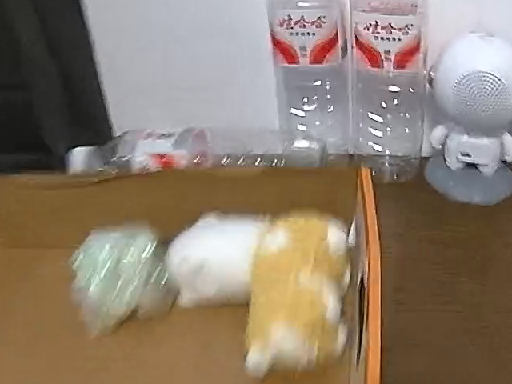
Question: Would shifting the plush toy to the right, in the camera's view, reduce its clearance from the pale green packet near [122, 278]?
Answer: no

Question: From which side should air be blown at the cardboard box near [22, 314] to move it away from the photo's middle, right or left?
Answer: right

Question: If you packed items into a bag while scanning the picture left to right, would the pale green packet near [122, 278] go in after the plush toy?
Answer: no

